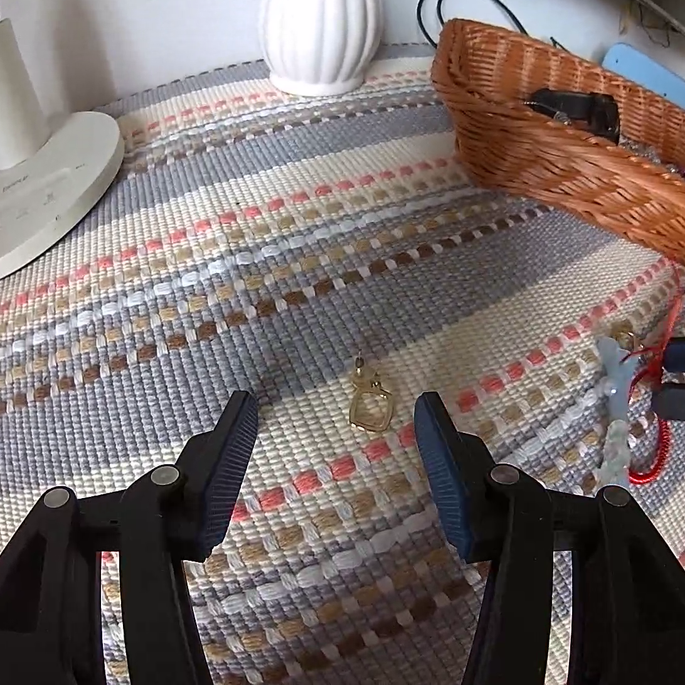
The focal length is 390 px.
distance from the white desk lamp at (38, 182) to the striped woven cloth at (268, 236) is roughly 15.5 centimetres
A gripper closing on the gold earring at (366, 380) needs an opening of about 1.4 centimetres.
The real-world distance between the gold earring at (366, 380) and the brown wicker basket at (634, 191) is approximately 16.4 centimetres.
